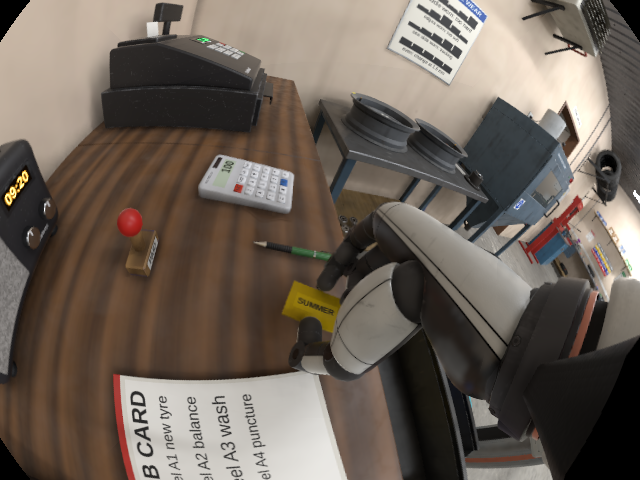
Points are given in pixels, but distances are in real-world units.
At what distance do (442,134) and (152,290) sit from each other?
1.526m

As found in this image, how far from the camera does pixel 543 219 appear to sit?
9.420ft

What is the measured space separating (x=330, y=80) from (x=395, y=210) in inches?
48.90

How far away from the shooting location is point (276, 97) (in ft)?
2.273

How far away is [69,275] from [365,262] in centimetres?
35.9

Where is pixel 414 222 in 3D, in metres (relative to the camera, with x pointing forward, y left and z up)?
(0.118, -0.052, 0.010)

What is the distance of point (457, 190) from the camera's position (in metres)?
1.003

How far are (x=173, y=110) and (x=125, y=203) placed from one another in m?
0.255

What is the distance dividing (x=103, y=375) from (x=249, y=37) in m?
1.311

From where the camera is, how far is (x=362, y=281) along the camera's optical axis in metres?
0.115

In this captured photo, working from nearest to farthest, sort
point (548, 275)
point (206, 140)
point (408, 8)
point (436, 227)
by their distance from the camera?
point (436, 227), point (206, 140), point (408, 8), point (548, 275)

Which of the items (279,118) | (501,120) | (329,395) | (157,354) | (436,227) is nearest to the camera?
(436,227)

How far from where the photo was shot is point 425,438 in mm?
274

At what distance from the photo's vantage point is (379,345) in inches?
4.01

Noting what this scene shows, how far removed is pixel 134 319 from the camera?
0.566 ft

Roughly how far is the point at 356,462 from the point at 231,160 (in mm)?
459

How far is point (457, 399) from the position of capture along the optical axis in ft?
1.308

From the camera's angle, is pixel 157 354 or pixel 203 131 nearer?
pixel 157 354

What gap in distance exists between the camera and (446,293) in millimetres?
77

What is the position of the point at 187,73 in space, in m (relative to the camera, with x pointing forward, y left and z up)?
(0.318, 0.270, 0.340)

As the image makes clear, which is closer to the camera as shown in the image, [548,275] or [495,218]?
[495,218]

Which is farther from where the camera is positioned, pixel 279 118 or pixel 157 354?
pixel 279 118

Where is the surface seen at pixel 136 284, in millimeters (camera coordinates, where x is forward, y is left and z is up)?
(195, 209, -51)
